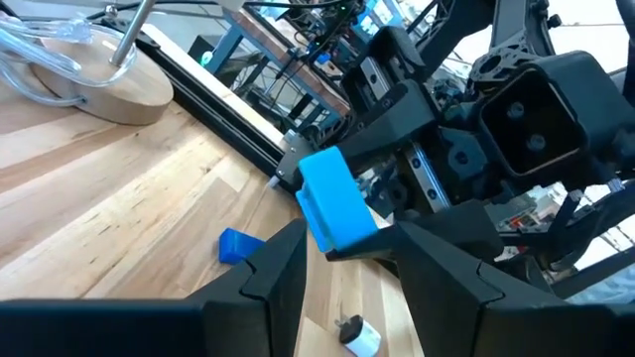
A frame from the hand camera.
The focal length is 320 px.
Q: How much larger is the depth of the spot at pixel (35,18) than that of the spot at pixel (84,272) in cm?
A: 10.9
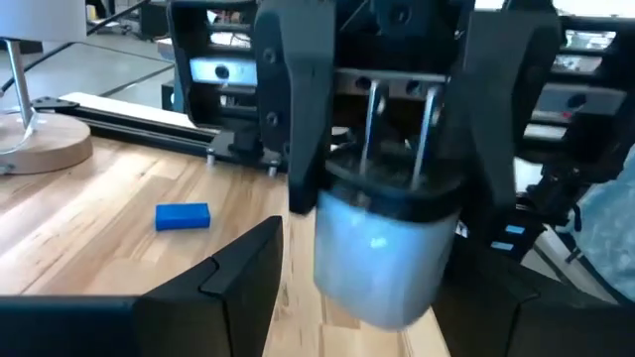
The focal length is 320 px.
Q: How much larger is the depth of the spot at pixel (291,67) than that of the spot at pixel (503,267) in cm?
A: 3.0
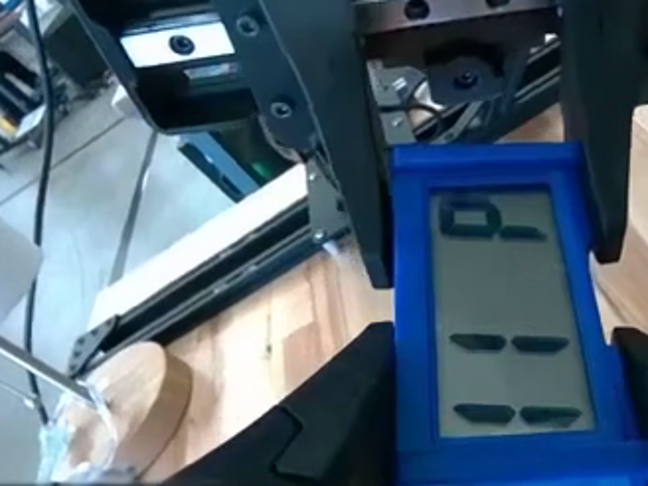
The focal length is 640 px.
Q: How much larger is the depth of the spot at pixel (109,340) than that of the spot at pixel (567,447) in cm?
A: 64.7
